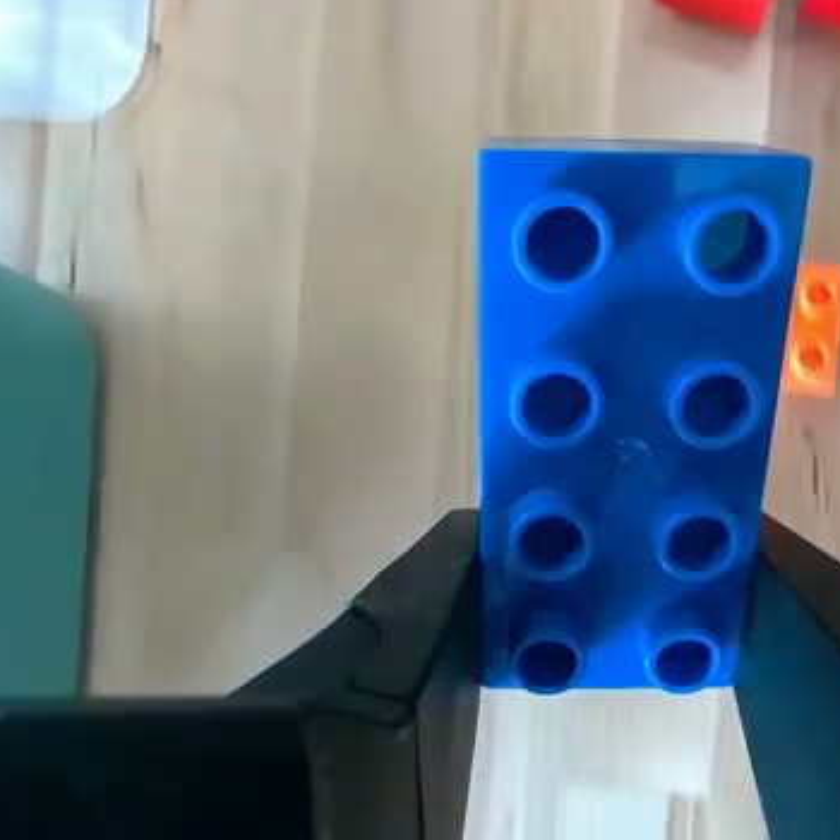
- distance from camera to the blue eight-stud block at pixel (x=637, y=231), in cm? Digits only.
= 7.5
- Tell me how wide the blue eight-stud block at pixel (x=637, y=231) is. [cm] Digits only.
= 3.0
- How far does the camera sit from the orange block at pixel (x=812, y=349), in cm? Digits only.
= 20.0
